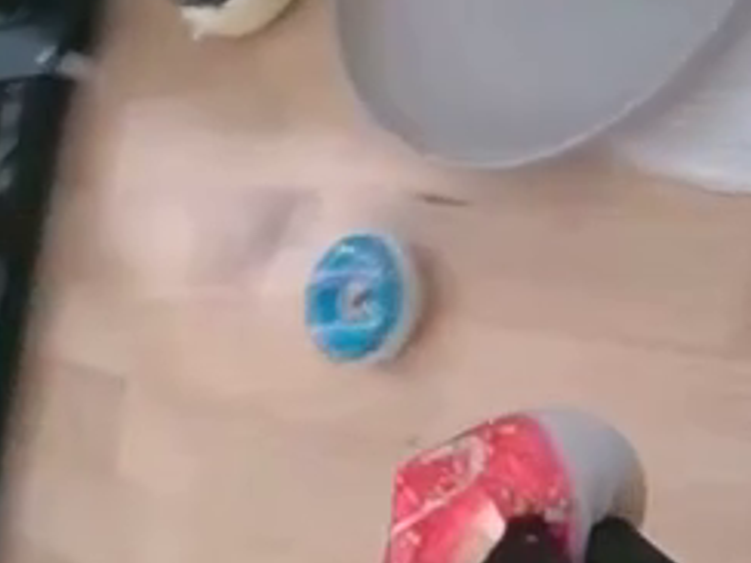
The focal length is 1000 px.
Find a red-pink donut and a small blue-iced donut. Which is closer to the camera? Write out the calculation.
Red-pink donut: pixel (450, 539), depth ≈ 11.6 cm
Small blue-iced donut: pixel (358, 296), depth ≈ 36.3 cm
Compare the depths: 11.6 < 36.3
Closer: red-pink donut
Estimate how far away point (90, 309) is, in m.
0.513
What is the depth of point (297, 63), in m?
0.429
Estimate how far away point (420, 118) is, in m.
0.362
